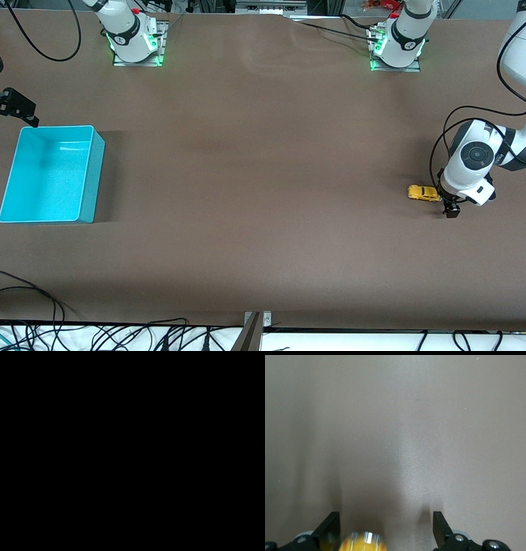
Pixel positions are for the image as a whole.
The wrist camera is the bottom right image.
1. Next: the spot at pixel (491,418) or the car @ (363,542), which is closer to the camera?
the car @ (363,542)
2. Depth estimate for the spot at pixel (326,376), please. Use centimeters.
16.4 centimeters
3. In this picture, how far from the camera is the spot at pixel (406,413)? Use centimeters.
16.4 centimeters
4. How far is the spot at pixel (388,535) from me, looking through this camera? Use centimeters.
14.8 centimeters
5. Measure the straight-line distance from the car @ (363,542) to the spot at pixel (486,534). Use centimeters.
11.7 centimeters
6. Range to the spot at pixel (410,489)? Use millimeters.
154 millimeters
